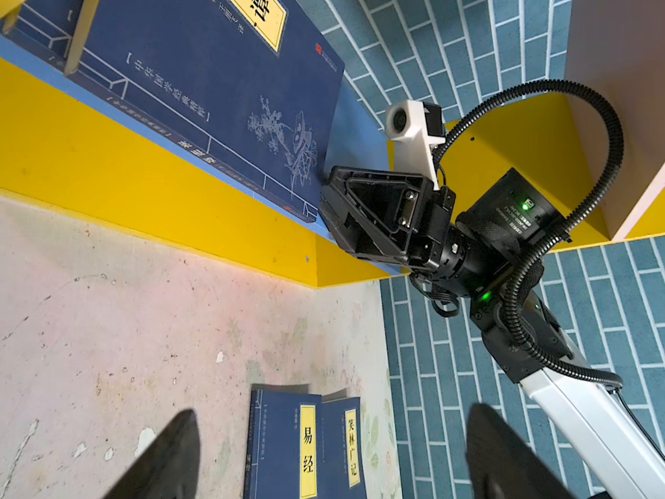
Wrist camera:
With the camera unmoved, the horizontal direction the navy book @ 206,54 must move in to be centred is right.
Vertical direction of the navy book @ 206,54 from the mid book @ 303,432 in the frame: up
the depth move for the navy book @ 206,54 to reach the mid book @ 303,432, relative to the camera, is farther
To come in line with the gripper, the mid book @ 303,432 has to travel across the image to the right.
